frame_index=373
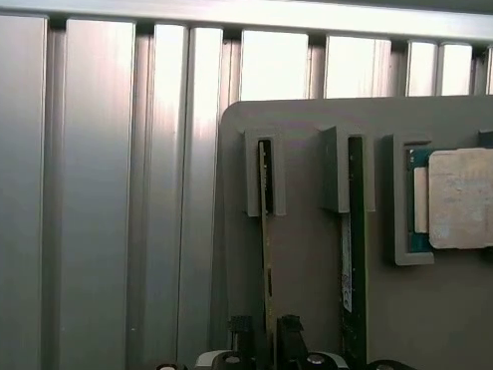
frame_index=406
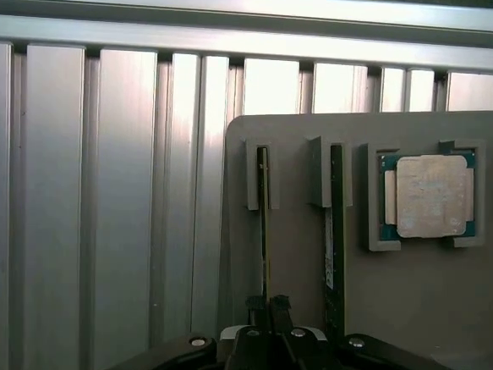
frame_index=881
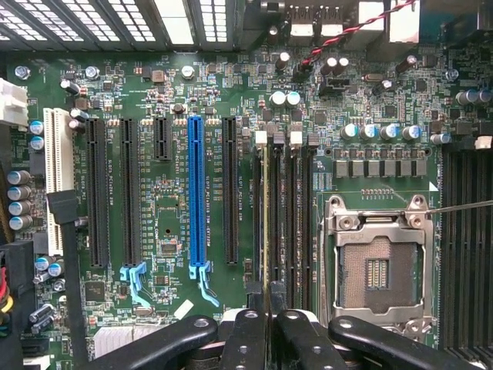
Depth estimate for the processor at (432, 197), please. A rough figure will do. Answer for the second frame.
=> 0.18 m
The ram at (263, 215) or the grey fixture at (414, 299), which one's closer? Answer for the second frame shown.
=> the ram
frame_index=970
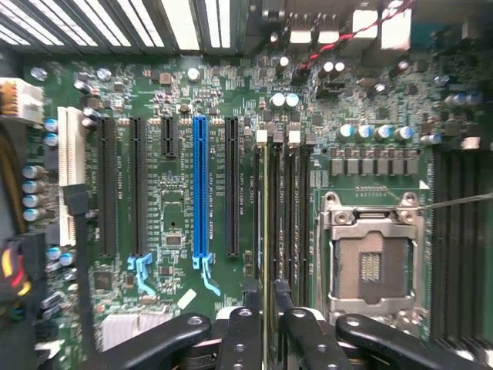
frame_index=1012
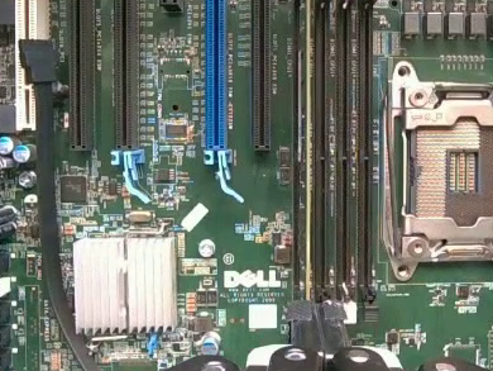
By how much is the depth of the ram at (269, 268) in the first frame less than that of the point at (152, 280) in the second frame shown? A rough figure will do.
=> 0.03 m
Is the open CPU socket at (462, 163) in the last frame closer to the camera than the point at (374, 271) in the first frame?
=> no
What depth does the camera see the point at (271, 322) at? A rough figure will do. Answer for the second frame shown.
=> 0.12 m
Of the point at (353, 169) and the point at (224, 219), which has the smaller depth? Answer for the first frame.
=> the point at (353, 169)
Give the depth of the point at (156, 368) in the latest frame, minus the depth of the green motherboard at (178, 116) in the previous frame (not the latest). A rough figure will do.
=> 0.04 m
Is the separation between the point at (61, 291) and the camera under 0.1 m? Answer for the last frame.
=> no
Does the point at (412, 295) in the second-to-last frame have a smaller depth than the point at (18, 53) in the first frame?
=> no
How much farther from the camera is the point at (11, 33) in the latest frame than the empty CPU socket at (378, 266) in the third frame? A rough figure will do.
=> 0.03 m
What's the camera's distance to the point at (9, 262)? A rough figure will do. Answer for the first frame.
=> 0.18 m
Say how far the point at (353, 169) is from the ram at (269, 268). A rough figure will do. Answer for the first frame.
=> 0.05 m
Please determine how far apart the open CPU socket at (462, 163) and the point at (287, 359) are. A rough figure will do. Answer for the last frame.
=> 0.16 m
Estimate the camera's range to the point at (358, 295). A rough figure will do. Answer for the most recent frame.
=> 0.23 m
